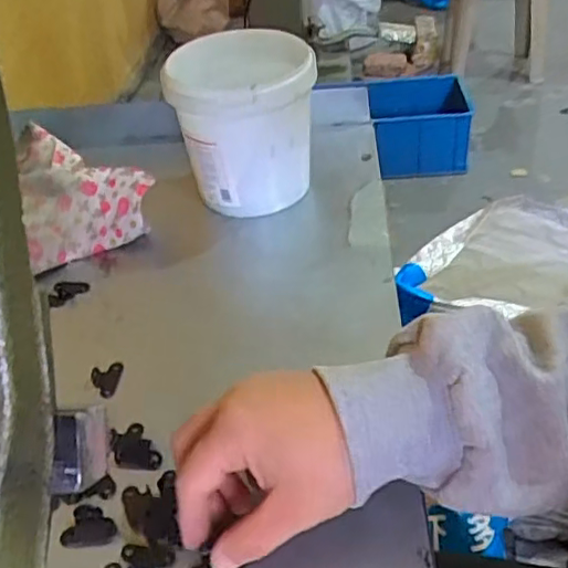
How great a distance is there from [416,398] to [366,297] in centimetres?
18.4

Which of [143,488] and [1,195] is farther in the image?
[143,488]

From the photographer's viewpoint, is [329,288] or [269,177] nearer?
[329,288]

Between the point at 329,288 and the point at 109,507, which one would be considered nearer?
the point at 109,507

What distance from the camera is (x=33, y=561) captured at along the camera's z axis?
172 mm

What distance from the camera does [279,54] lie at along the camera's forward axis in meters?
0.590

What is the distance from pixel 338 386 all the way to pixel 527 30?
261.5 centimetres

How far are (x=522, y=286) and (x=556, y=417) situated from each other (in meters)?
0.789

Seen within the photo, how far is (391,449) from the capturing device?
0.310 meters

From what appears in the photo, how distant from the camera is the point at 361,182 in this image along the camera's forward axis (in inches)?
23.88

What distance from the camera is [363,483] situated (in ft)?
1.021

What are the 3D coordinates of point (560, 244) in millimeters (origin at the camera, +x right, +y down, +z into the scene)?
(398, -57, 956)

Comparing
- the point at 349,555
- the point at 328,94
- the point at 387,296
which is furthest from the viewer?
the point at 328,94

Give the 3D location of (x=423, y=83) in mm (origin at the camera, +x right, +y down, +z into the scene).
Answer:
(458, -657, 2168)

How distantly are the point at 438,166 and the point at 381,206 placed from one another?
164.6cm

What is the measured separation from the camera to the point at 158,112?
0.666 m

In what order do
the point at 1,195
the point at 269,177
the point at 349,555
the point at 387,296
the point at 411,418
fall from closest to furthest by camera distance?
the point at 1,195 < the point at 411,418 < the point at 349,555 < the point at 387,296 < the point at 269,177

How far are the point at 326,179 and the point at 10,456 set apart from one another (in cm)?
49.7

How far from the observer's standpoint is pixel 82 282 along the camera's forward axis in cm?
53.2

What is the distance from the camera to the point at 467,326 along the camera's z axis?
0.328 m

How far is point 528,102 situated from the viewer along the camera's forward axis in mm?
2445

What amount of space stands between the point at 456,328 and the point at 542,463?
0.246 feet

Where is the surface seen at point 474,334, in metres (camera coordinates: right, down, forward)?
(0.093, 0.024, 0.325)
